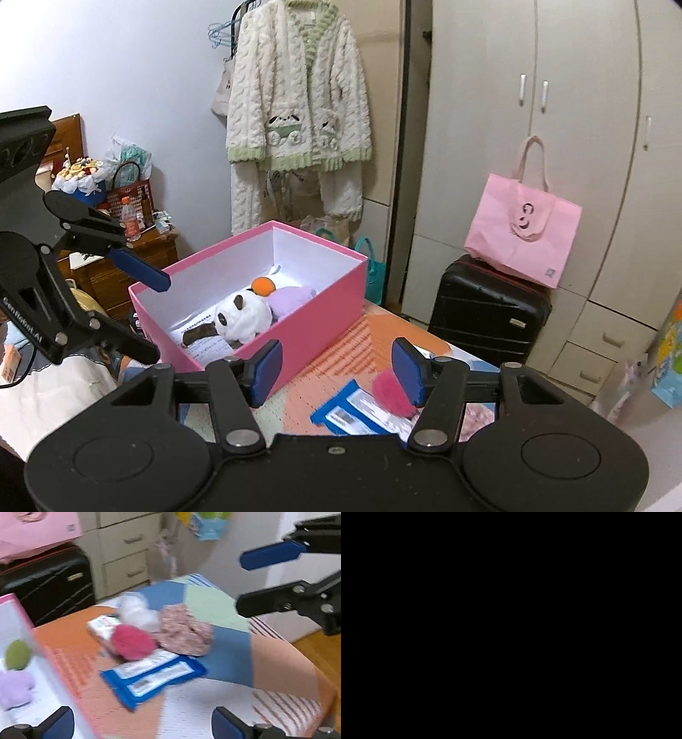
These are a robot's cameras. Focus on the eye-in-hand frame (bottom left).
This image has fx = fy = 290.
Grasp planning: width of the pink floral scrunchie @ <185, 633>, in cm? 8.8cm wide.
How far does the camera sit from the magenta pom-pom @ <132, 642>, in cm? The magenta pom-pom @ <132, 642> sits about 40.1cm away.
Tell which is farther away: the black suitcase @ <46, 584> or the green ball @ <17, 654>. That's the black suitcase.
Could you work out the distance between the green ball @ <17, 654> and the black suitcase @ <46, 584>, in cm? About 58.0cm, straight-line.
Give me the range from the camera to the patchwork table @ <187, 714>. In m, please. It's roughly 0.370m from the lens.
